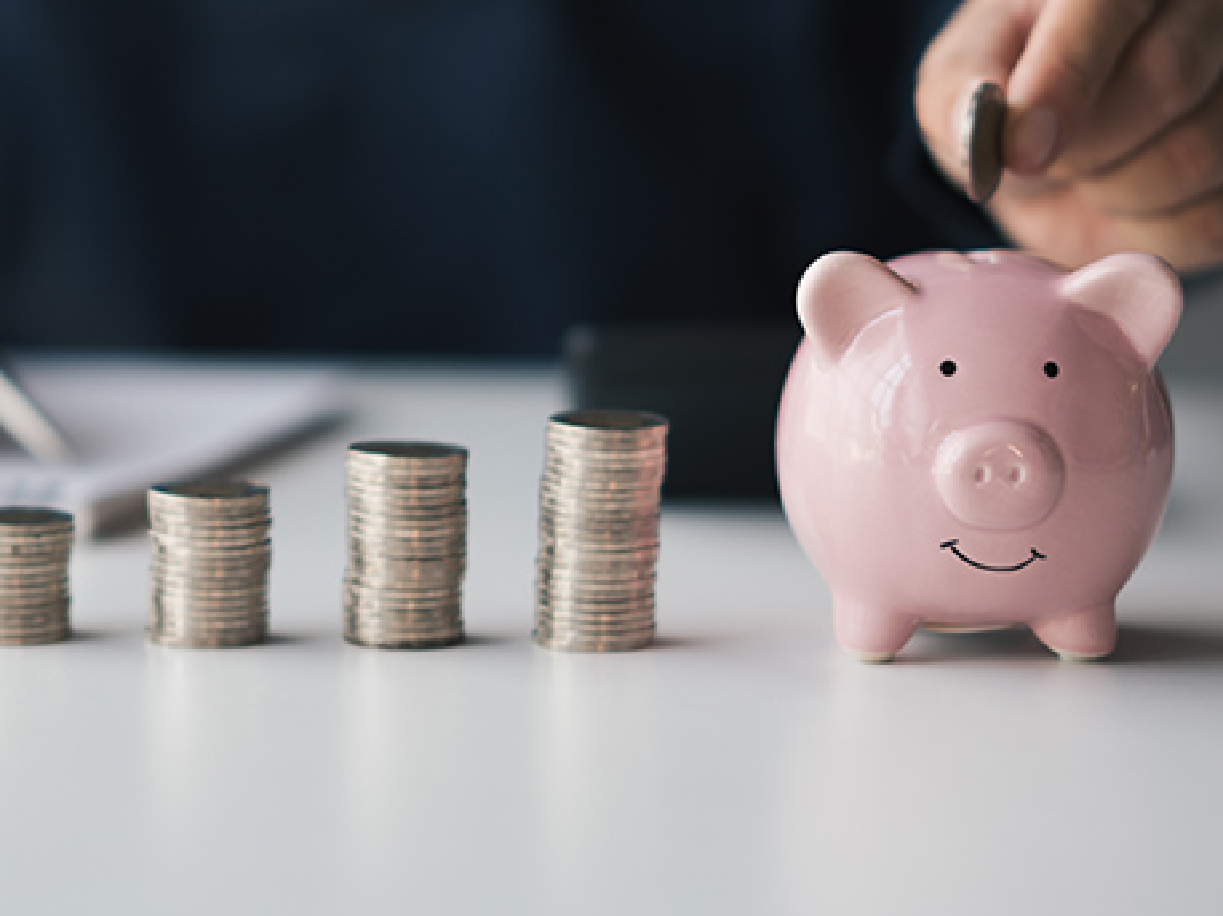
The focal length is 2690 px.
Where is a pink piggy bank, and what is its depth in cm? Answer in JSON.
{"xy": [978, 439], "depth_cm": 49.3}
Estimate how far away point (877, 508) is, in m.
0.504
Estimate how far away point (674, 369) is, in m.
0.651
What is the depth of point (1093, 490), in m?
0.499
